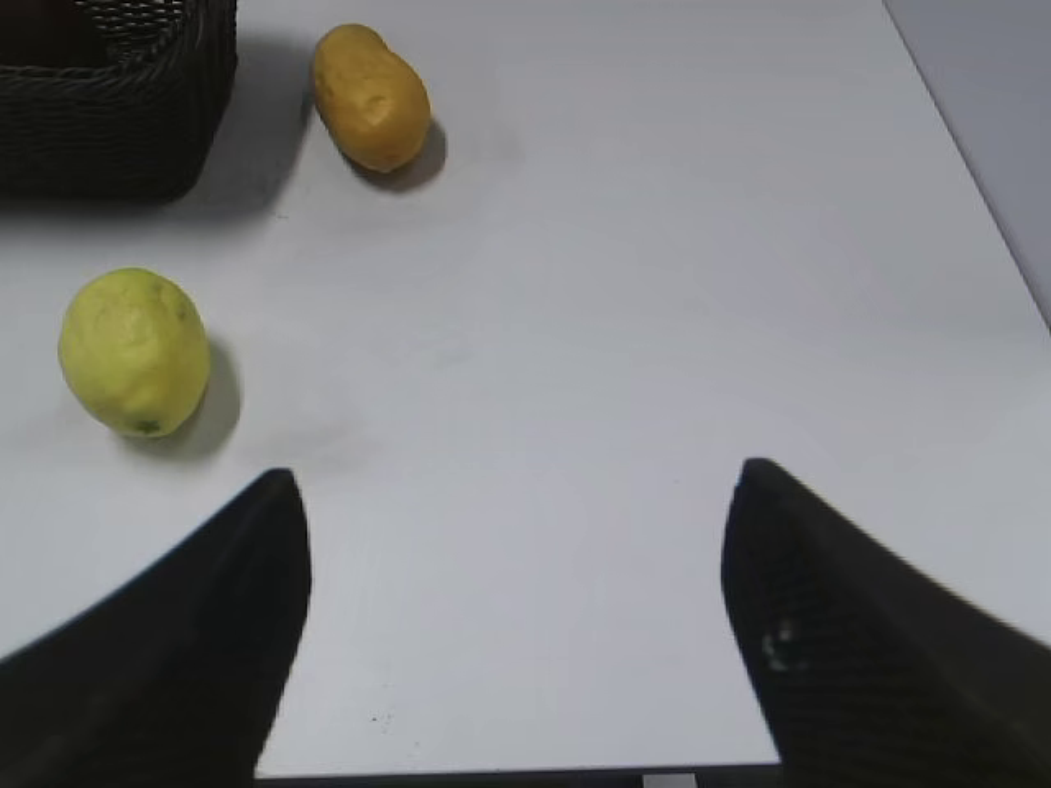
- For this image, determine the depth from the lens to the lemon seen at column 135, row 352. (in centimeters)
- 36.4 centimeters
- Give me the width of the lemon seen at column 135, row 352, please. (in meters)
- 0.078 meters
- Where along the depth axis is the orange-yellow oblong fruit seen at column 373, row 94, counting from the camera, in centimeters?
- 47.9 centimeters
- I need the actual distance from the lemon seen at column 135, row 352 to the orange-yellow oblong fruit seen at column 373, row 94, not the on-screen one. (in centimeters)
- 21.0 centimeters
